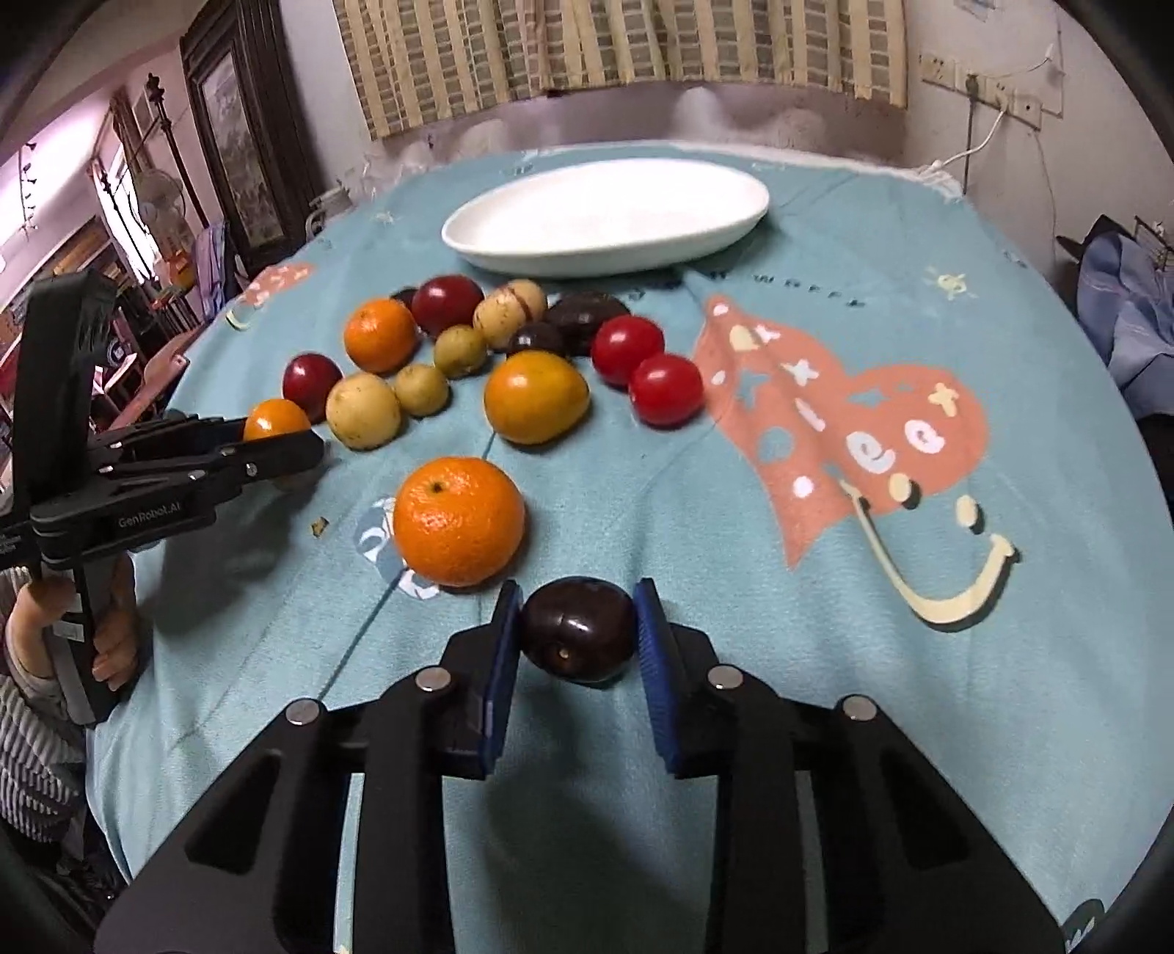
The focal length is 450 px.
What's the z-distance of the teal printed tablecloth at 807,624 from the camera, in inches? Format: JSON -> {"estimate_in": 4.4}
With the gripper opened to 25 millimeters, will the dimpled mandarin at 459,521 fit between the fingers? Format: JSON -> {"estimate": false}
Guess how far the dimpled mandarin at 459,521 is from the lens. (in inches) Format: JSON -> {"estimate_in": 5.1}
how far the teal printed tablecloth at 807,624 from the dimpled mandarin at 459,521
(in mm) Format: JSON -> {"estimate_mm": 106}
